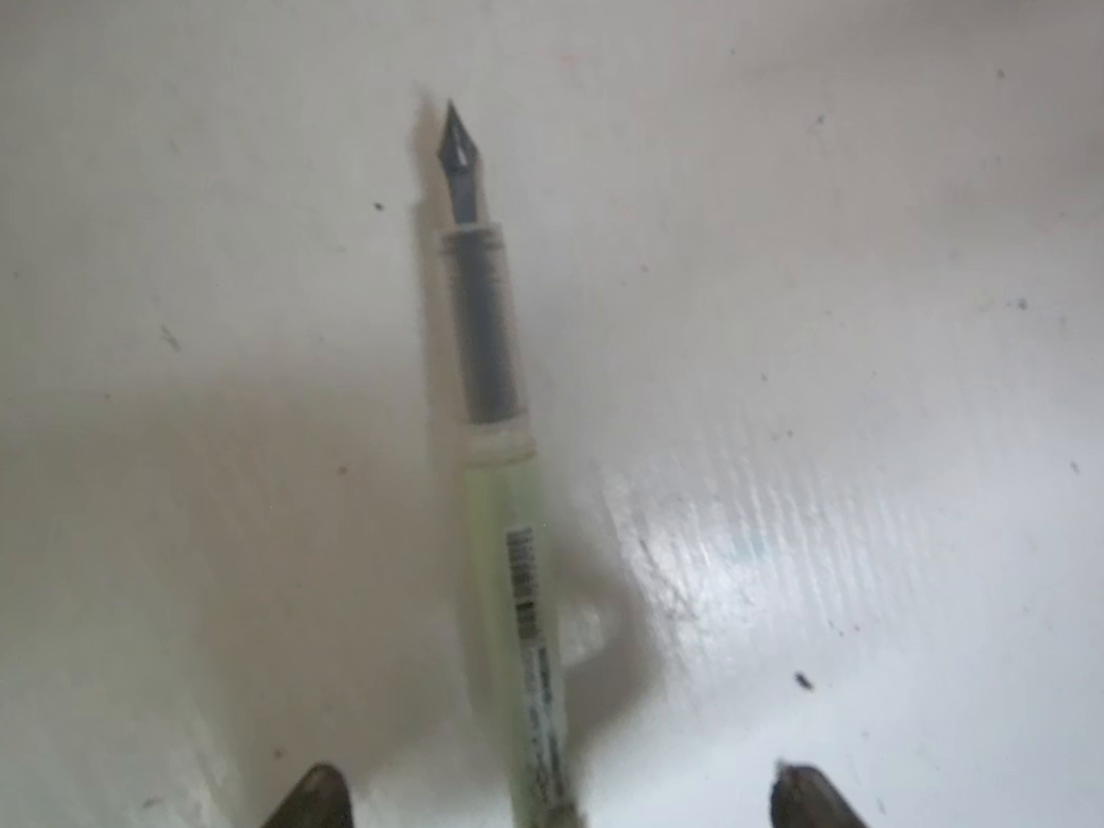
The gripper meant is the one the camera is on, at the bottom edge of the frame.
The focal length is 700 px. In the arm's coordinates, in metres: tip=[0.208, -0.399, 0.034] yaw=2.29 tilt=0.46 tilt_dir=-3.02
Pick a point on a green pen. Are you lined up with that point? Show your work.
Green pen: pixel (510, 567)
Where the gripper would land: (525, 726)
Gap right in the image ≈ -0.002 m
Gap up in the image ≈ 0.026 m
Image right, in the arm's axes = (cos(yaw), sin(yaw)) = (cos(2.29), sin(2.29)) = (-0.659, 0.752)
Image up, in the arm's axes = (-sin(yaw), cos(yaw)) = (-0.752, -0.659)
Move = gap right × image right + gap up × image up = -0.002 × (-0.659, 0.752) + 0.026 × (-0.752, -0.659) = (-0.018, -0.019) m
Target = tip + move = (0.208, -0.399) + (-0.018, -0.019) = (0.190, -0.418) m
Distance to move = √((-0.018)² + (-0.019)²) = 0.026 m
Lined up (within 0.02 m)? 0.026 ≥ 0.02, so no
